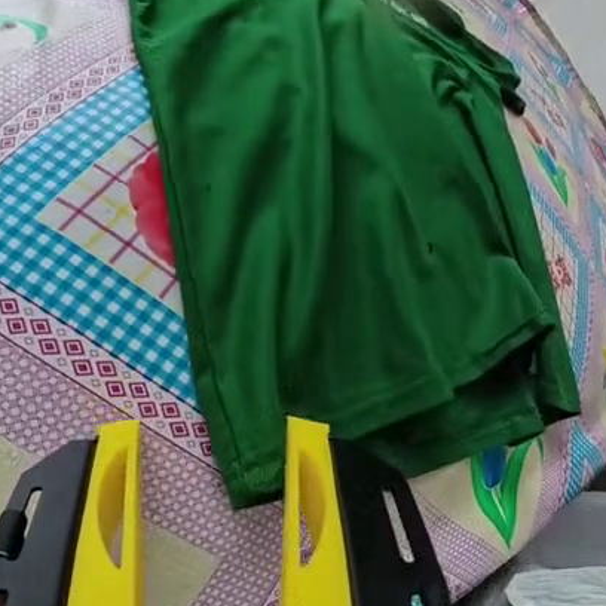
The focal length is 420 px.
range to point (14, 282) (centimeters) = 14.6
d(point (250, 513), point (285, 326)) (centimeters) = 8.9
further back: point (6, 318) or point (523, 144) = point (523, 144)
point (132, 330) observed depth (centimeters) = 16.7
